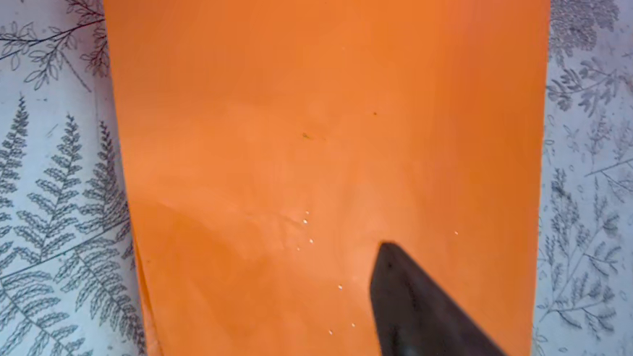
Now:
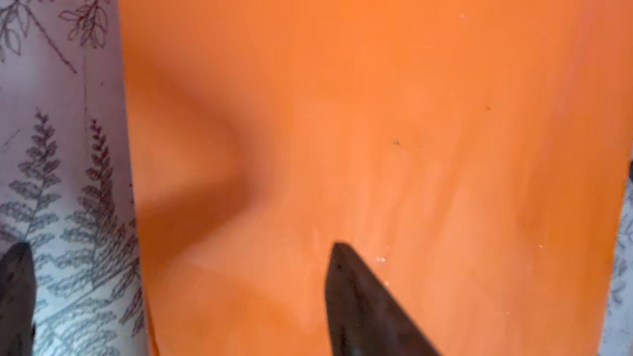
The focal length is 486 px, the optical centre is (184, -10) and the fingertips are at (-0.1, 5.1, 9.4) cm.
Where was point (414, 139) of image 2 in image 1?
[319, 134]
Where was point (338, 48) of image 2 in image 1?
[253, 70]
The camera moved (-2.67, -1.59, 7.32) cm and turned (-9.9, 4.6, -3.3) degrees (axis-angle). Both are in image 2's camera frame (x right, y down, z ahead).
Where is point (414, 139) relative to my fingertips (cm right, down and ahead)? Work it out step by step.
Same point in image 1: (319, 134)
Lens distortion: small
Corrected for the turn = (319, 134) rotated by (9.9, -4.6, 3.3) degrees = (268, 51)
Parallax in x = 268 − 414 = -146 px
Pixels from centre = 268 − 184 = 84 px
Depth = (focal length × move right − pixels from centre × move ahead) / parallax = (486 × (-2.67) − 84 × 7.32) / (-146) = (-1297.62 − 614.88) / (-146) = -1912.5 / (-146) = 13.1 cm
Right of the camera ≈ 6.3 cm
Down from the camera ≈ 3.8 cm
From the fingertips = (right, down, depth) − fingertips = (6.3, 3.8, 13.1) − (-0.1, 5.1, 9.4) = (6.4, -1.3, 3.7) cm
Between the fingers? no
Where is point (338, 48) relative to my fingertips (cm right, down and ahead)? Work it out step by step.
Same point in image 1: (253, 70)
Lens distortion: small
Corrected for the turn = (253, 70) rotated by (9.9, -4.6, 3.3) degrees = (211, -12)
Parallax in x = 211 − 338 = -127 px
Pixels from centre = 211 − 184 = 27 px
Depth = (focal length × move right − pixels from centre × move ahead) / parallax = (486 × (-2.67) − 27 × 7.32) / (-127) = (-1297.62 − 197.64) / (-127) = -1495.26 / (-127) = 11.8 cm
Right of the camera = (x − centre x) × depth / focal length = (338 − 184) × 11.8 / 486 = 3.7 cm
Down from the camera = (y − centre y) × depth / focal length = (48 − (-10)) × 11.8 / 486 = 1.4 cm
From the fingertips = (right, down, depth) − fingertips = (3.7, 1.4, 11.8) − (-0.1, 5.1, 9.4) = (3.8, -3.7, 2.4) cm
Between the fingers? no
